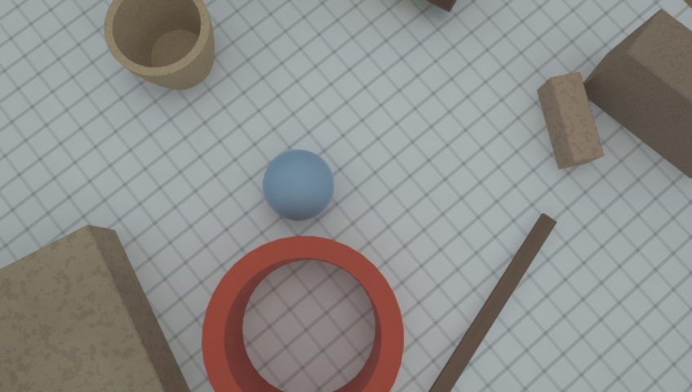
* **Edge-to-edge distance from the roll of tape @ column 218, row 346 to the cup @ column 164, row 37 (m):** 0.10 m
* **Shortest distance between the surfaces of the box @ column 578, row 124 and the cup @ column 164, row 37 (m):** 0.19 m
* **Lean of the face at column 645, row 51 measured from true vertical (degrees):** 90°
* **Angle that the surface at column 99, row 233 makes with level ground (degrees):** 90°
